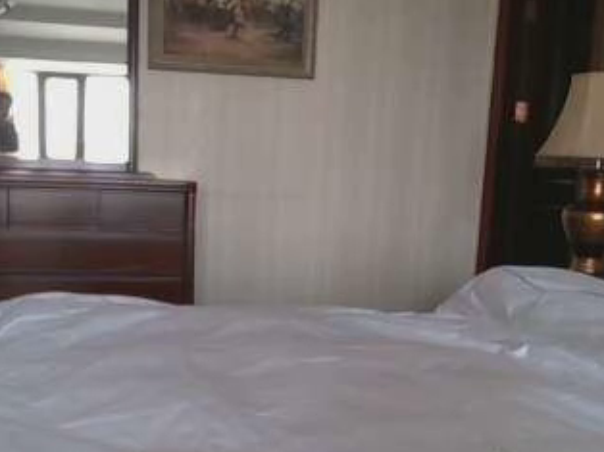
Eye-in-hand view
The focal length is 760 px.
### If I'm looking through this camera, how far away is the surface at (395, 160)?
Approximately 3.917 meters.

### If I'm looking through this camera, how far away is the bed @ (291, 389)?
Approximately 1.086 meters.

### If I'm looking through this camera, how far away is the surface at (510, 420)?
Approximately 1.008 meters.

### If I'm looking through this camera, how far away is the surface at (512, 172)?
Approximately 3.905 meters.

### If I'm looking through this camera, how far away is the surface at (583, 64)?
Approximately 3.826 meters.

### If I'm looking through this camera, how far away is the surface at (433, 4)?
Approximately 3.910 meters.

